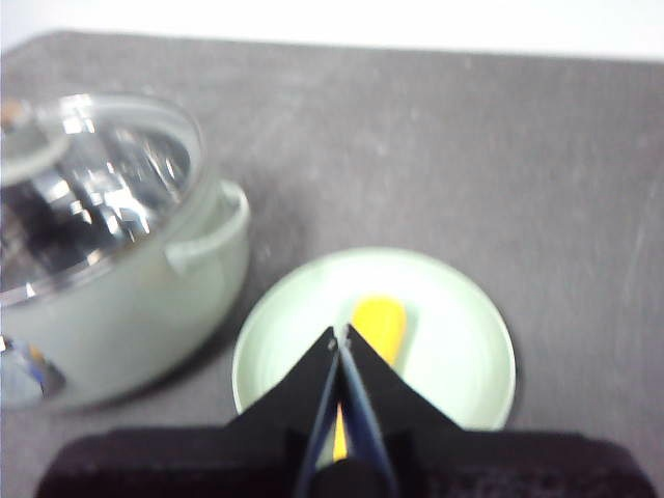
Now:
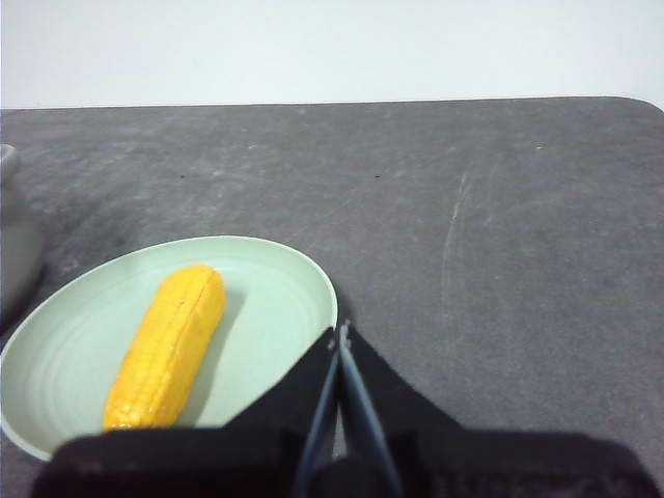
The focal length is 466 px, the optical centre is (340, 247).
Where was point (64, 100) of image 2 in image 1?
[229, 32]
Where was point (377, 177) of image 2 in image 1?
[551, 176]
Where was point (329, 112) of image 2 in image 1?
[498, 67]
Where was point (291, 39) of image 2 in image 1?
out of view
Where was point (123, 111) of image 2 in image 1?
[285, 50]
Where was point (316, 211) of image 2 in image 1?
[485, 216]
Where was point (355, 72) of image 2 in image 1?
[535, 20]
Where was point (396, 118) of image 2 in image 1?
[577, 84]
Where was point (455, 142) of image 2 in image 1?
[647, 132]
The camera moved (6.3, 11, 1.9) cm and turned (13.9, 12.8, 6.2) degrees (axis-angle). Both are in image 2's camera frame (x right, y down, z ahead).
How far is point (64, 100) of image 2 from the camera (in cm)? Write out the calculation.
Same point in image 1: (229, 32)
Lens distortion: small
Corrected for the turn = (229, 32) rotated by (-13.9, -12.8, -6.2) degrees = (107, 164)
Shift in y = 164 - 100 = 64 px
Pixels from centre = 164 - 247 = -83 px
Depth = (focal length * move down - pixels from centre * move ahead) / shift = (466 * 11 - (-83) * 1.9) / 64 = (5126 - (-157.7)) / 64 = 5283.7 / 64 = 82.6 cm
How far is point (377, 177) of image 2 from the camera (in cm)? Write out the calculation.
Same point in image 1: (551, 176)
Lens distortion: small
Corrected for the turn = (551, 176) rotated by (-13.9, -12.8, -6.2) degrees = (431, 276)
Shift in y = 276 - 177 = 99 px
Pixels from centre = 276 - 247 = 29 px
Depth = (focal length * move down - pixels from centre * move ahead) / shift = (466 * 11 - 29 * 1.9) / 99 = (5126 - 55.1) / 99 = 5070.9 / 99 = 51.2 cm
